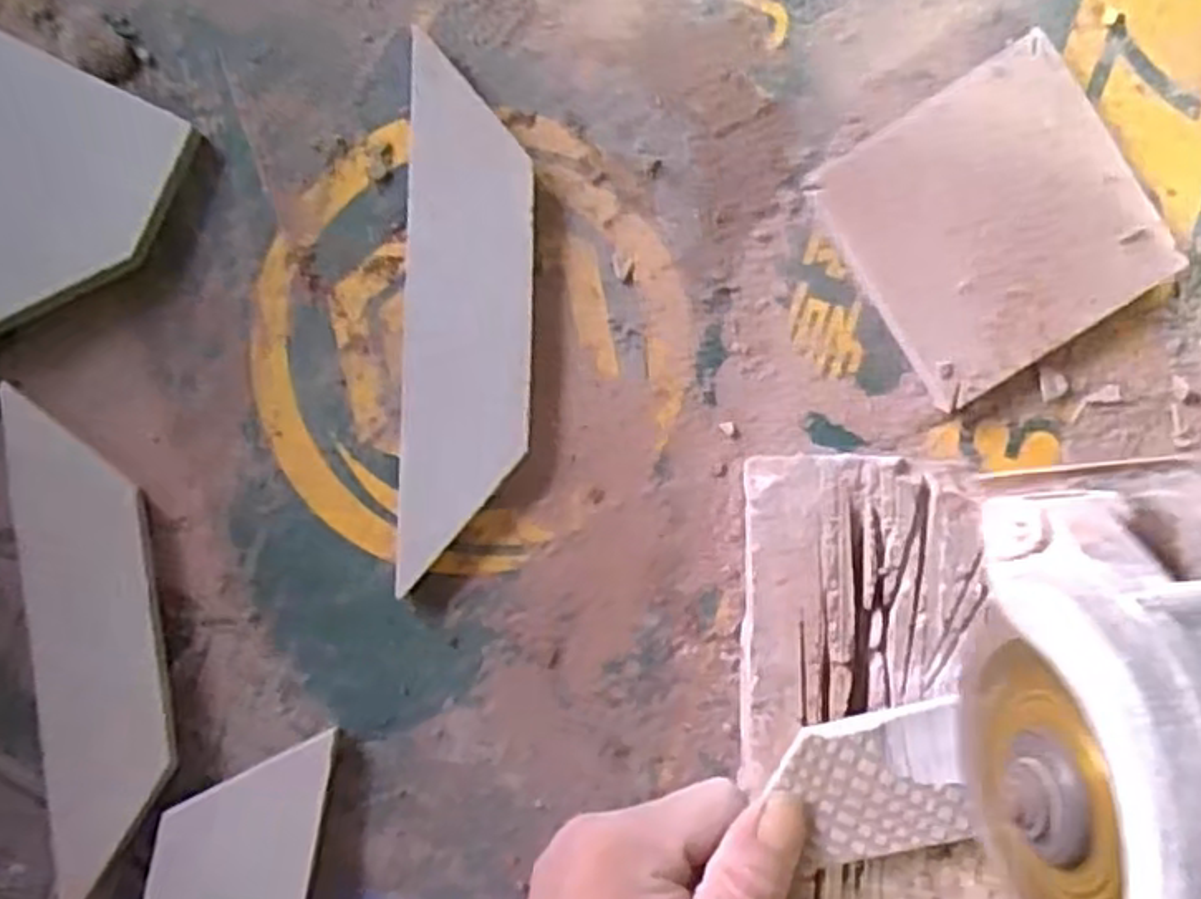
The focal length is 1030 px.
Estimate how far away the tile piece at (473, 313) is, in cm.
37.4
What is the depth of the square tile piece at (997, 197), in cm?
36.7
